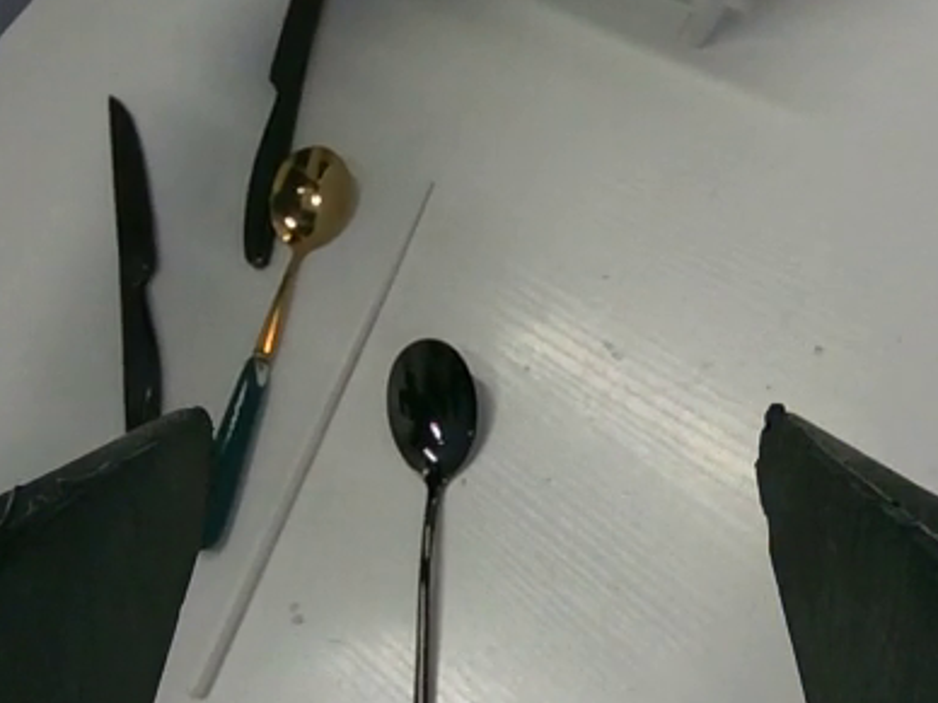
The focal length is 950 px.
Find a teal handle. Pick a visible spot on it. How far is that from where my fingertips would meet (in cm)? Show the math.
Where the fingertips would meet: at (480, 437), depth: about 14.9 cm
Teal handle: at (240, 421), depth: about 40.2 cm
Ahead = object depth - fingertip depth = 40.2 - 14.9 = 25.3 cm
Right of the fingertips: about -11.1 cm
Down from the fingertips: about 2.5 cm
Distance = sqrt(ahead^2 + right^2 + down^2) = sqrt(25.3^2 + (-11.1)^2 + 2.5^2) = 27.7 cm
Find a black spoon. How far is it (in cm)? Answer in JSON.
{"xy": [433, 407], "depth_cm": 36.3}
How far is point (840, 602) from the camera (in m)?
0.11
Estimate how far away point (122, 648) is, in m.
0.12
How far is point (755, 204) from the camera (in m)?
0.38
